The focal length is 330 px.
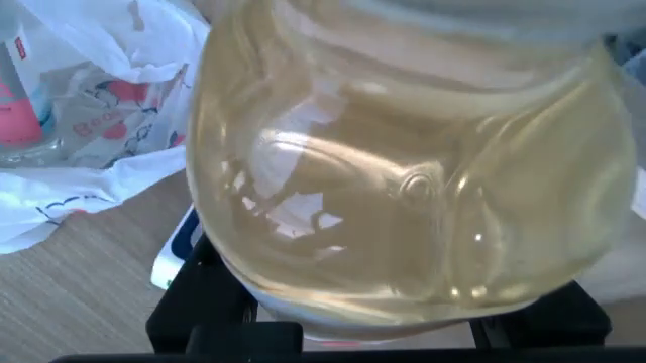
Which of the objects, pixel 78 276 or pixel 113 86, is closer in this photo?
pixel 78 276

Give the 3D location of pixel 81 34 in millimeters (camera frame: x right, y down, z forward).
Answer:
(-260, -155, 350)

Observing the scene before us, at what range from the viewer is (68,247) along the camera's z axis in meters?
0.289

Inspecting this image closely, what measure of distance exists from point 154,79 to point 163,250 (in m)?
0.216

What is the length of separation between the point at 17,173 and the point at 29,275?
96 millimetres

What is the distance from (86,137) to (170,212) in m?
0.116

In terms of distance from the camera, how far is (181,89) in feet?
1.158

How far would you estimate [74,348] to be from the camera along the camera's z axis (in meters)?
0.254

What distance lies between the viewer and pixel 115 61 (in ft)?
1.216

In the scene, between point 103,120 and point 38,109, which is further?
point 103,120

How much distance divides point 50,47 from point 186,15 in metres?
0.155

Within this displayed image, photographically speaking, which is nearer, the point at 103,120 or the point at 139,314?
the point at 139,314

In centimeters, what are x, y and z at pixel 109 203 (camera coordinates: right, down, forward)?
(-17.2, 2.0, 26.2)

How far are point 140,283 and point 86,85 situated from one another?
0.241 metres

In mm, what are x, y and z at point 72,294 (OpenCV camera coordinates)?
(-212, 99, 273)

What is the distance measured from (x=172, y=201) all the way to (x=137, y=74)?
0.156 meters

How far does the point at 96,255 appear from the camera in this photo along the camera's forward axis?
29.5 centimetres

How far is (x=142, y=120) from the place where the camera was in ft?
1.208

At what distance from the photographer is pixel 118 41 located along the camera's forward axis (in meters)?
0.363

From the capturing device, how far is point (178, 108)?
34.8 cm

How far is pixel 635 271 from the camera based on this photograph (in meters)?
0.417
